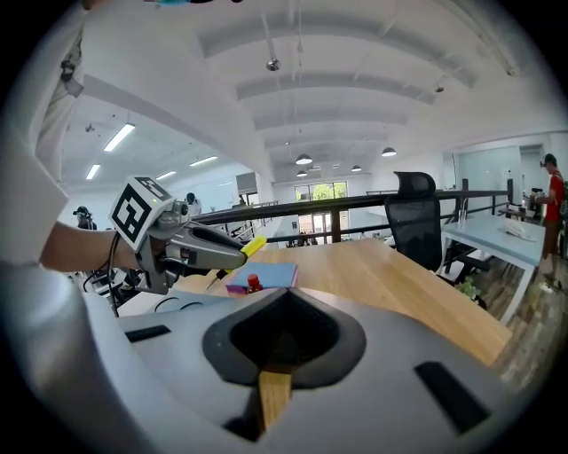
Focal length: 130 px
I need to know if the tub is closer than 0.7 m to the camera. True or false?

I don't see any tub in this image.

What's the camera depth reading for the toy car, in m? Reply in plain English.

I can't tell, because I don't see any toy car.

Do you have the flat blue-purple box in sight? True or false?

True

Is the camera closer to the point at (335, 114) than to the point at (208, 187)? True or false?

True

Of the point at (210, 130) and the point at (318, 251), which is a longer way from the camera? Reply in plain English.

Out of the point at (210, 130) and the point at (318, 251), the one further from the camera is the point at (210, 130).

